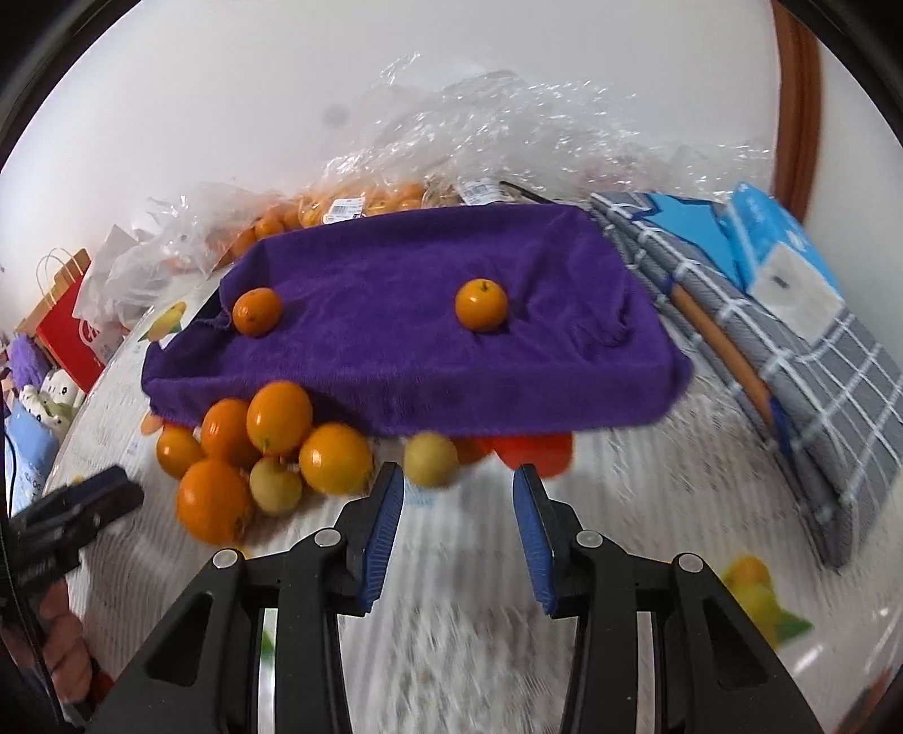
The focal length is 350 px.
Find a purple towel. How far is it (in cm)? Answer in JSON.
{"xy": [368, 332], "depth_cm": 22.8}
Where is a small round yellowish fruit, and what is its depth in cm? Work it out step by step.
Location: (430, 454)
Edge pixels: (431, 431), (431, 487)
Size in pixels = 487 - 431 = 56 px
Real size ≈ 2.5 cm
Distance from the camera = focal length × real size / size in pixels = 350 × 2.5 / 56 = 15.6 cm
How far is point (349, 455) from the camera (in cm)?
14.4
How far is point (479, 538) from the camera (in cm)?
13.9
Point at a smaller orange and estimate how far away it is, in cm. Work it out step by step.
Location: (481, 301)
Edge pixels: (455, 305), (507, 305)
Size in pixels = 507 - 455 = 52 px
Real size ≈ 3.1 cm
Distance from the camera = focal length × real size / size in pixels = 350 × 3.1 / 52 = 20.9 cm
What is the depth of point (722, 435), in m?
0.15
